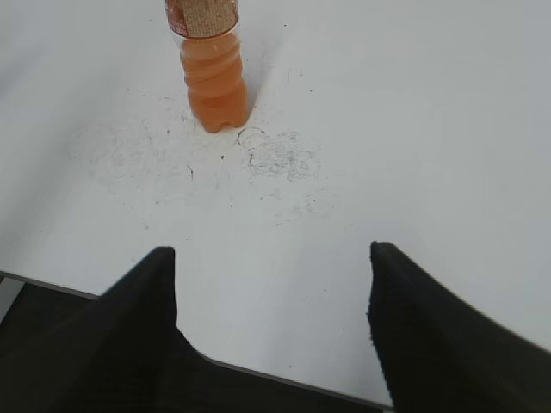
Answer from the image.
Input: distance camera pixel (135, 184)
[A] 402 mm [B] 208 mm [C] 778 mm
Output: [A]
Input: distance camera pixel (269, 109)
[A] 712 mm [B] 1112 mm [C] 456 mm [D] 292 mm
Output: [C]
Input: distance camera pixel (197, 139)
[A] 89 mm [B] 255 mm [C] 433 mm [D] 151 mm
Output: [C]
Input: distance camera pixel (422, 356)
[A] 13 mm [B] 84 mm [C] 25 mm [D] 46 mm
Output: [B]
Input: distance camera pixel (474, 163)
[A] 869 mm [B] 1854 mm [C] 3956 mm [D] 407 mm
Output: [D]
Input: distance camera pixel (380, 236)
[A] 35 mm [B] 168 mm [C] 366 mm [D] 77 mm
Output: [C]
